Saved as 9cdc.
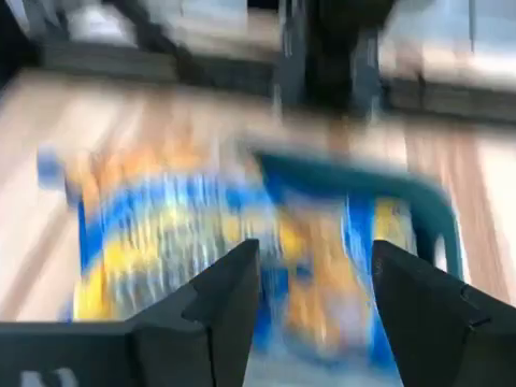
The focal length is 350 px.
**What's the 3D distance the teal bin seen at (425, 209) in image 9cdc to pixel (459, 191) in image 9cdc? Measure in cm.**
12.4

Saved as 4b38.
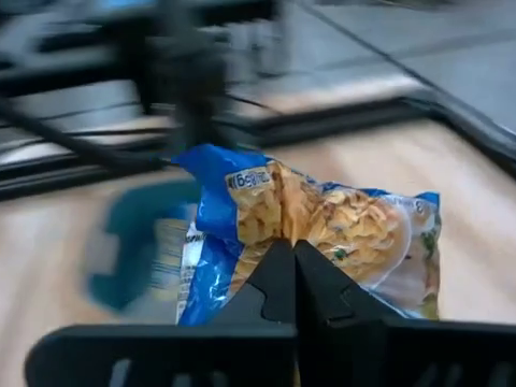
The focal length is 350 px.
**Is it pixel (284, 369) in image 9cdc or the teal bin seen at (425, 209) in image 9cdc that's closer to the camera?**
pixel (284, 369) in image 9cdc

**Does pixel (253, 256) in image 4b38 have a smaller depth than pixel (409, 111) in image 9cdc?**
yes

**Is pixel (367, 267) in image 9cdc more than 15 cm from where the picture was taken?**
yes

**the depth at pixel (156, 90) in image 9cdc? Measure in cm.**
42.5

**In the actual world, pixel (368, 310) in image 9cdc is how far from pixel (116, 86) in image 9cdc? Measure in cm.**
38.8

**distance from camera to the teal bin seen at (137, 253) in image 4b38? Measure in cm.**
38.8

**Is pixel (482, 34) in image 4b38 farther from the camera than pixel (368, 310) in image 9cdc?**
yes

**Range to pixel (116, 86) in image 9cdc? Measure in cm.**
43.0

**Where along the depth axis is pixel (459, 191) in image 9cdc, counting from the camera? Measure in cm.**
33.2

